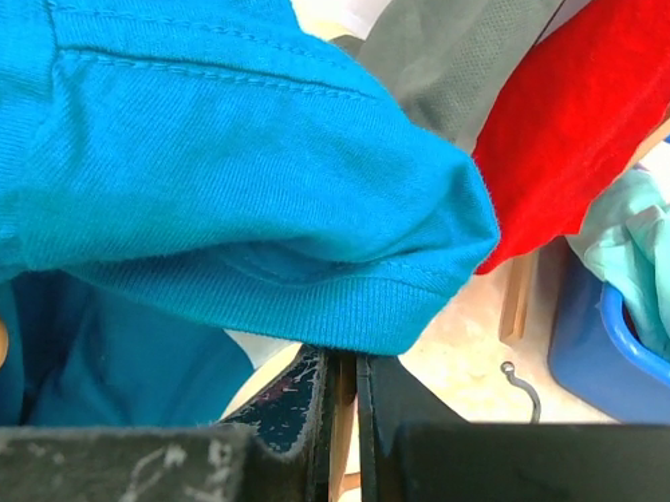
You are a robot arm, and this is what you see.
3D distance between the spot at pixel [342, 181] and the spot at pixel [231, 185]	2.1 centimeters
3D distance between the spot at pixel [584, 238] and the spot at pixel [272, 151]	46.6 centimeters
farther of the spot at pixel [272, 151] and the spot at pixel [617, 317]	the spot at pixel [617, 317]
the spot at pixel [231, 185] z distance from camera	9.8 centimeters
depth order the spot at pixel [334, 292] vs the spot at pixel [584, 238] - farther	the spot at pixel [584, 238]
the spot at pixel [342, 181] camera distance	10.3 centimeters
